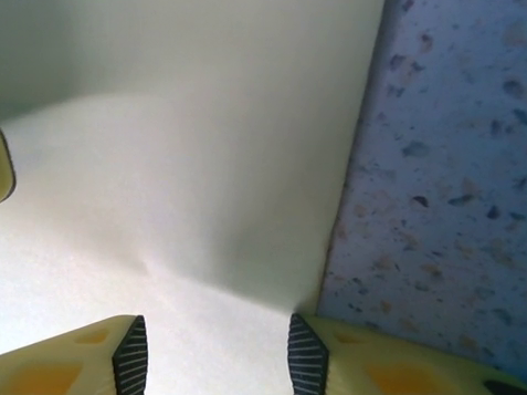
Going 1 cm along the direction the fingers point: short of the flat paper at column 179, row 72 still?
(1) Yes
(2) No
1
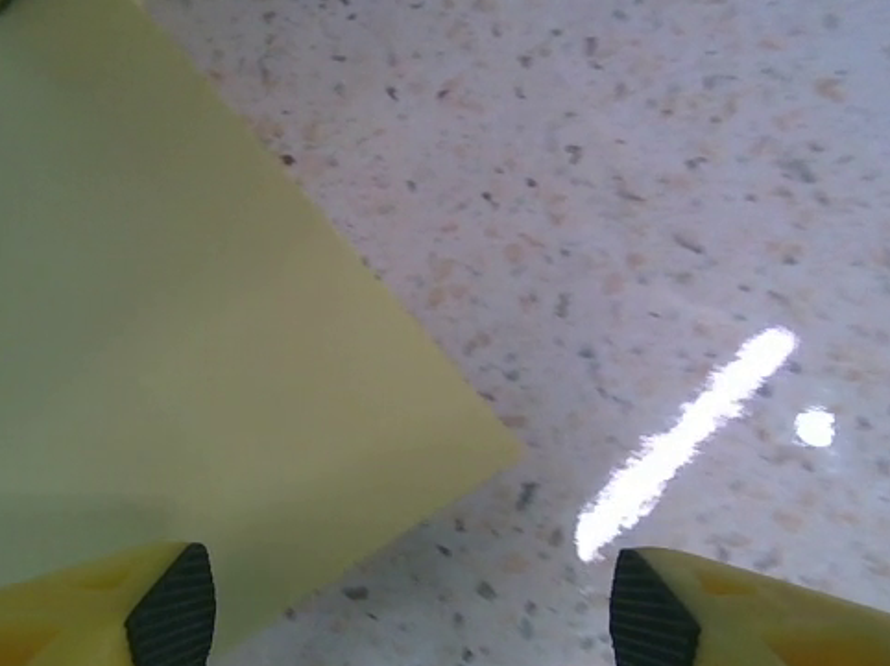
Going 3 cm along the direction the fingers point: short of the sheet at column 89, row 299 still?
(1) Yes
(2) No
2
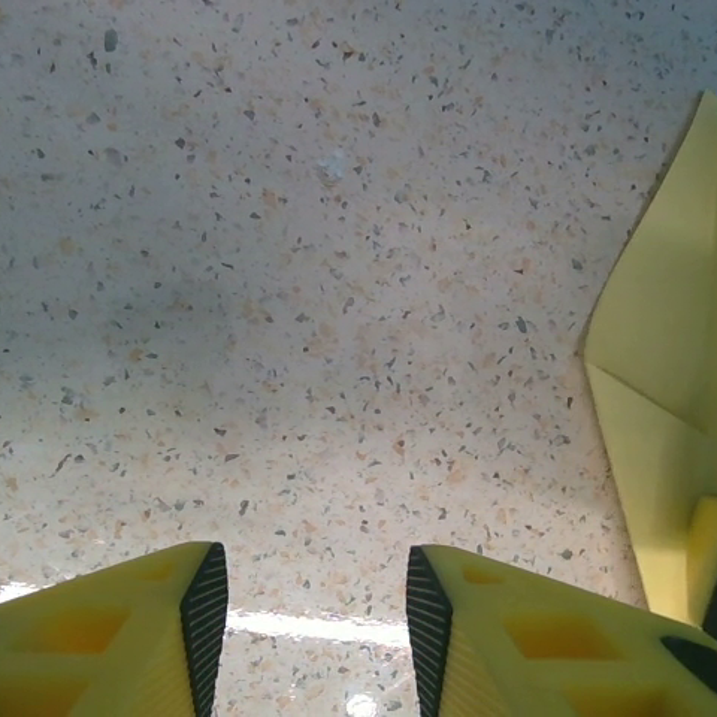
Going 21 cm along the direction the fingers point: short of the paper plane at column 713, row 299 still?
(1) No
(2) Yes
1
